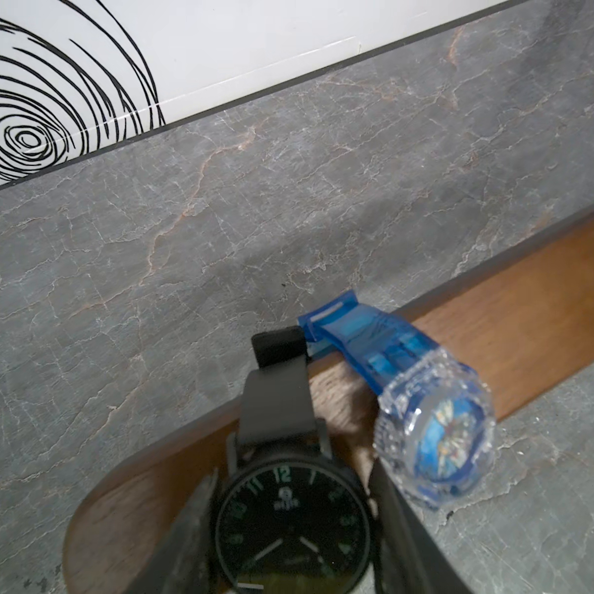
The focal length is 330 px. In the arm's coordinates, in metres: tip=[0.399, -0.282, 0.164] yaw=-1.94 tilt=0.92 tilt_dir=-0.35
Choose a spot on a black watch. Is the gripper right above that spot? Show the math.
Black watch: at (292, 518)
Going straight down, the gripper lands at: (293, 488)
Gap right in the image: about 0.000 m
Gap up in the image: about -0.005 m
Image right, in the arm's axes = (cos(yaw), sin(yaw)) = (cos(-1.94), sin(-1.94)) = (-0.361, -0.933)
Image up, in the arm's axes = (-sin(yaw), cos(yaw)) = (0.933, -0.361)
Move = gap right * image right + gap up * image up = 0.000 * (-0.361, -0.933) + (-0.005) * (0.933, -0.361) = (-0.005, 0.002) m
Goal = tip + move = (0.399, -0.282) + (-0.005, 0.002) = (0.394, -0.280) m
Distance to move = sqrt((-0.005)^2 + 0.002^2) = 0.005 m
Lined up (within 0.02 m)? 0.005 < 0.02, so yes
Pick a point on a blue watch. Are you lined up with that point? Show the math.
Blue watch: at (435, 436)
Going straight down, the gripper lands at: (293, 488)
Gap right in the image: about 0.040 m
Gap up in the image: about 0.012 m
Image right, in the arm's axes = (cos(yaw), sin(yaw)) = (cos(-1.94), sin(-1.94)) = (-0.361, -0.933)
Image up, in the arm's axes = (-sin(yaw), cos(yaw)) = (0.933, -0.361)
Move = gap right * image right + gap up * image up = 0.040 * (-0.361, -0.933) + 0.012 * (0.933, -0.361) = (-0.003, -0.042) m
Goal = tip + move = (0.399, -0.282) + (-0.003, -0.042) = (0.396, -0.324) m
Distance to move = sqrt((-0.003)^2 + (-0.042)^2) = 0.042 m
Lined up (within 0.02 m)? 0.042 >= 0.02, so no
